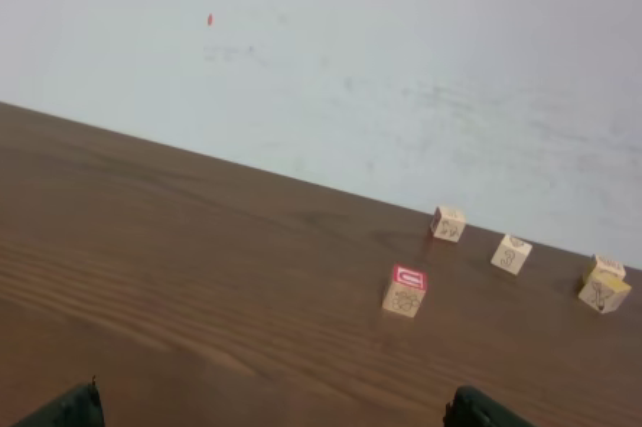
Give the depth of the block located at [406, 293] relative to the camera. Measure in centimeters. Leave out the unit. 40.5
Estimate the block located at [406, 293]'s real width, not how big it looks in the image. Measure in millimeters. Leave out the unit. 31
